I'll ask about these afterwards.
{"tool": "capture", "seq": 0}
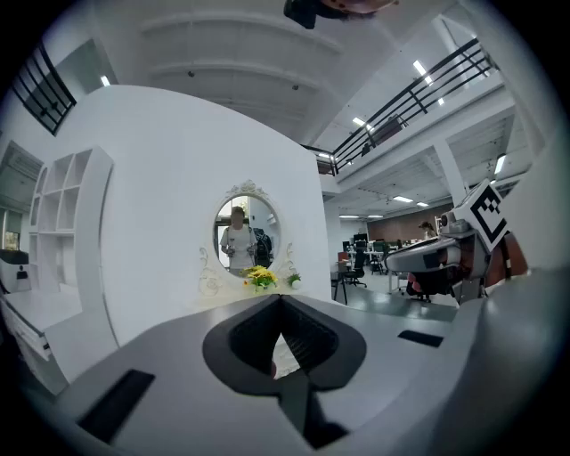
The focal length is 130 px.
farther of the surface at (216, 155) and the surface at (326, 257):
surface at (326, 257)
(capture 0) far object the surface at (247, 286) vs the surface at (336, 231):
surface at (336, 231)
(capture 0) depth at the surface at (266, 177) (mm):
999
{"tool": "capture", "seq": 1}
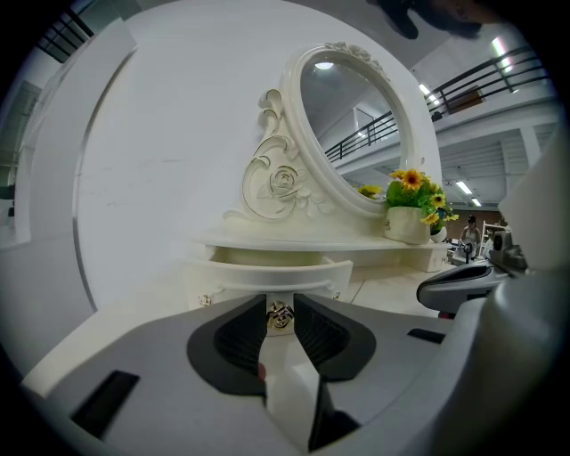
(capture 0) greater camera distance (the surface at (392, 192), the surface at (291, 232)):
surface at (392, 192)
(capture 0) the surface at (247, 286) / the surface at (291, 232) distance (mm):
490
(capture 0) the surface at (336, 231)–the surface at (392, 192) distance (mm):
2416
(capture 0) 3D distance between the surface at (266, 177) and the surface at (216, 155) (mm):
429
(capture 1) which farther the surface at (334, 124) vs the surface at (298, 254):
surface at (334, 124)
